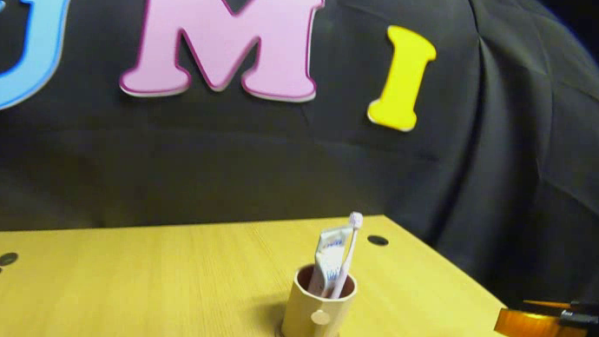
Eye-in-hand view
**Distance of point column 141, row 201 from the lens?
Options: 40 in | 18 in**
18 in

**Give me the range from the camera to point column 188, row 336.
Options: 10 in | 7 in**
10 in

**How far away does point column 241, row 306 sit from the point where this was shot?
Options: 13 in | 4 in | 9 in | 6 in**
13 in

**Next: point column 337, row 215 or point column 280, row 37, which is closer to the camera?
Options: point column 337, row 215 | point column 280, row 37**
point column 280, row 37

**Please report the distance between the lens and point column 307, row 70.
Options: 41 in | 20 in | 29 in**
20 in

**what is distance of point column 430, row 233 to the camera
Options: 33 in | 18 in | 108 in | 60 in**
33 in

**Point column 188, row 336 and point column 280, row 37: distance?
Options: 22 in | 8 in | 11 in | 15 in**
22 in

